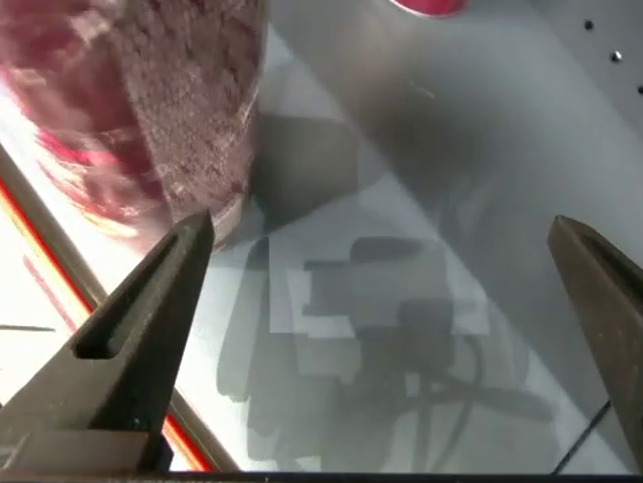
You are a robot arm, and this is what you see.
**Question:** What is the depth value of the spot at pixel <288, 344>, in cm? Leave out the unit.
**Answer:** 18.9

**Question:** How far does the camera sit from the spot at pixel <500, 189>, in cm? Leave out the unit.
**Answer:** 23.2

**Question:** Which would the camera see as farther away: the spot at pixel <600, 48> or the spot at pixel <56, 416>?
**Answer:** spot at pixel <600, 48>

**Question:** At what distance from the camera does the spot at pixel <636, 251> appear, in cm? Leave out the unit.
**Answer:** 23.5

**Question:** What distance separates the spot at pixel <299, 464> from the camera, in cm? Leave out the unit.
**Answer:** 17.8

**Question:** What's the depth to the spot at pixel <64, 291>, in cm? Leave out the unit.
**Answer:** 18.0

